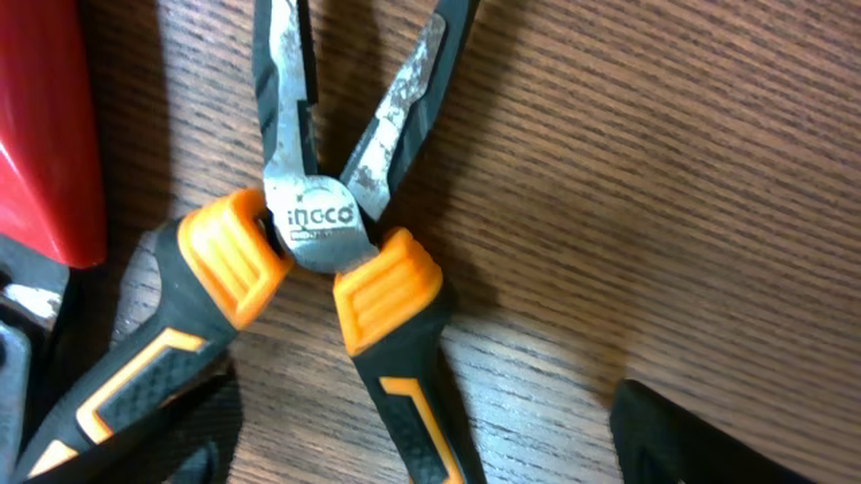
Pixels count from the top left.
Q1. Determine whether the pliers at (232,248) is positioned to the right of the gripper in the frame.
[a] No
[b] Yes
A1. [a]

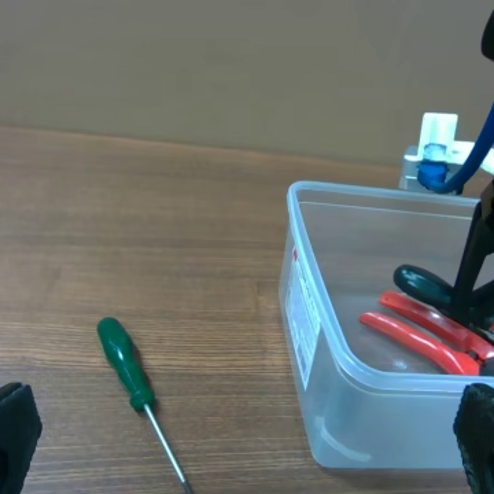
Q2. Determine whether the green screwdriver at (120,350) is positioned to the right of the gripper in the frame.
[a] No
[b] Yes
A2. [a]

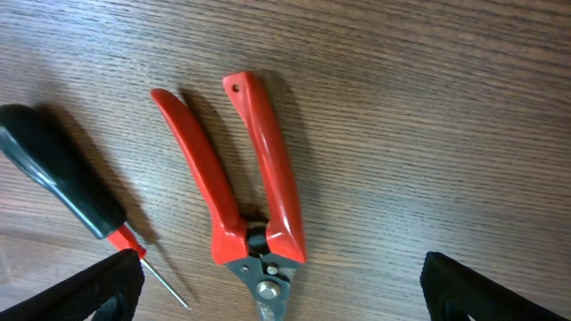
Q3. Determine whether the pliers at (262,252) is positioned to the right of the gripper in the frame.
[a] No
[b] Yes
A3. [a]

